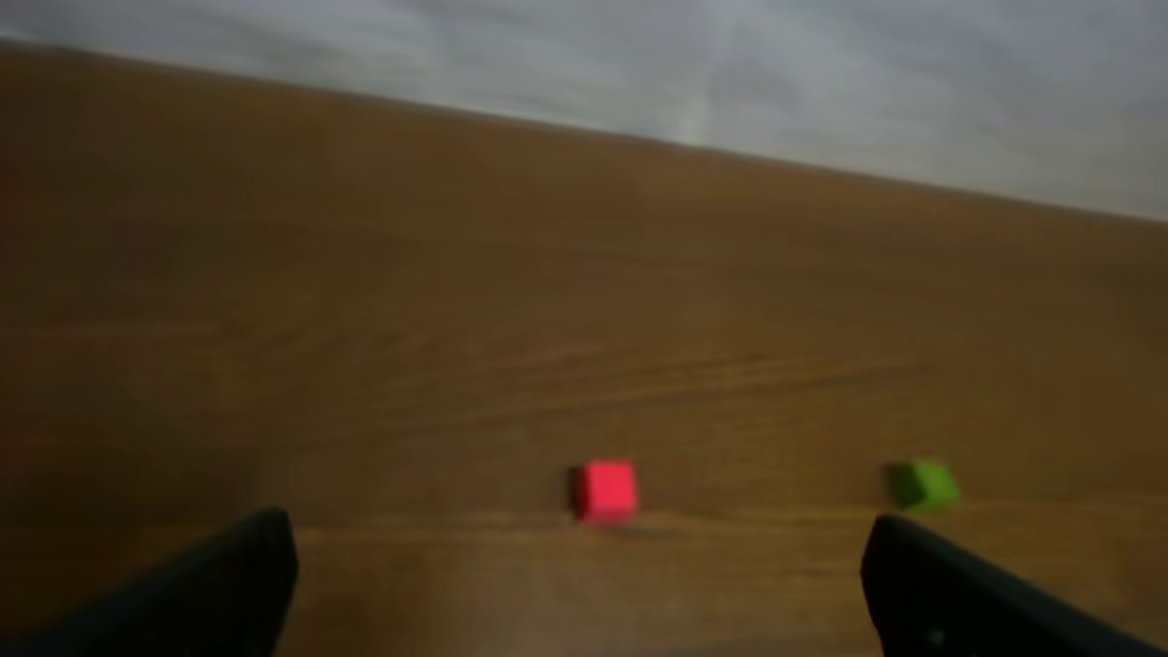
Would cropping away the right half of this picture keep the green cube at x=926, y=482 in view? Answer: no
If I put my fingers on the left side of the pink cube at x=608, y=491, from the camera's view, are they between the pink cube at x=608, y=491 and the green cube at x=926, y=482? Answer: no
